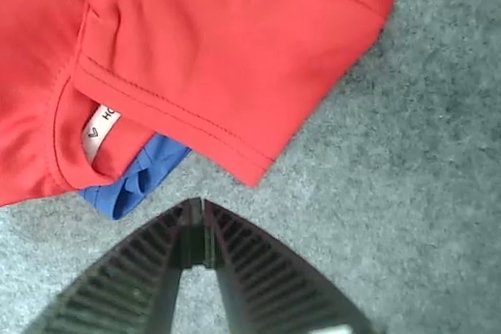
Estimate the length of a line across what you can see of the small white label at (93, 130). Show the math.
Physical size ≈ 1.0 cm
Endpoints: (85, 126), (105, 138)
Size in the image = √((105 - 85)² + (138 - 126)²) = 23 px
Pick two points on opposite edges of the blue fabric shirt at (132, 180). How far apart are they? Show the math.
Physical size ≈ 5.4 cm
Endpoints: (96, 207), (181, 144)
Size in the image = √((181 - 96)² + (207 - 144)²) = 106 px
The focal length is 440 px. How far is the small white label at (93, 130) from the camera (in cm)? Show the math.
Distance = focal length × physical size / size in the image = 440 × 1.0 / 23 = 19.1 cm
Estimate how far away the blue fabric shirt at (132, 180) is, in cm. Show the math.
Distance = focal length × physical size / size in the image = 440 × 5.4 / 106 = 22.4 cm
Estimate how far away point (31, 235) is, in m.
0.239
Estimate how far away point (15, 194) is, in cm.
20.0
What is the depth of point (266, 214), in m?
0.224
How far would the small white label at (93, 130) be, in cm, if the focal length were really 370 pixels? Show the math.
Distance = focal length × physical size / size in the image = 370 × 1.0 / 23 = 16.1 cm
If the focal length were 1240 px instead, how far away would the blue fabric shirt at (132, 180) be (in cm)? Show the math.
Distance = focal length × physical size / size in the image = 1240 × 5.4 / 106 = 63.2 cm
